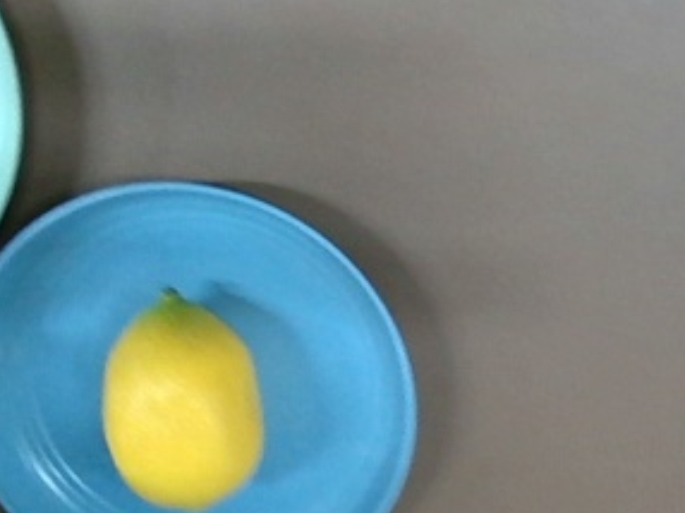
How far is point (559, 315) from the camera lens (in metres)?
0.41

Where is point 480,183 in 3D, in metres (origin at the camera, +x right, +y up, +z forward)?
(0.060, 0.032, 0.396)

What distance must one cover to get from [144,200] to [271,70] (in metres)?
0.08

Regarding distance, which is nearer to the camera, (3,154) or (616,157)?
(616,157)

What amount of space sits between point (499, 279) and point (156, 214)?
0.15 meters

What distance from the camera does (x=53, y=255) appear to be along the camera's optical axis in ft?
1.37

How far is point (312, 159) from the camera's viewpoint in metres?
0.41

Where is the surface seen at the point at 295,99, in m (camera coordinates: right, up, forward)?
(-0.019, 0.067, 0.400)

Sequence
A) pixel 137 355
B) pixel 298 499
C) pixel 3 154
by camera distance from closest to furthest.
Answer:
pixel 137 355, pixel 3 154, pixel 298 499

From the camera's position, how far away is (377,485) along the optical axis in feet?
1.37

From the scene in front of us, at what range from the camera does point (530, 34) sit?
0.38 m

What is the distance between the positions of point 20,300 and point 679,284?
286mm

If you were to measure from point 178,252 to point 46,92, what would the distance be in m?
0.09

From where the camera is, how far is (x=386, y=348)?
0.40 metres

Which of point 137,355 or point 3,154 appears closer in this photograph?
point 137,355

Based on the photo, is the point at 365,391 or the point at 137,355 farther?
the point at 365,391

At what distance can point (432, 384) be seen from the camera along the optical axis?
1.396 ft

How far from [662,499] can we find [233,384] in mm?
206

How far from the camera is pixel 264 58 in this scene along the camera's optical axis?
1.303 feet

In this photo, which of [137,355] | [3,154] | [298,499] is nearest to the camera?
[137,355]

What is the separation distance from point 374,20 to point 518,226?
0.11 metres

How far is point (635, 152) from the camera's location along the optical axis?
0.38 m

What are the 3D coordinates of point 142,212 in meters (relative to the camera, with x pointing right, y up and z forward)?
(-0.082, 0.019, 0.409)
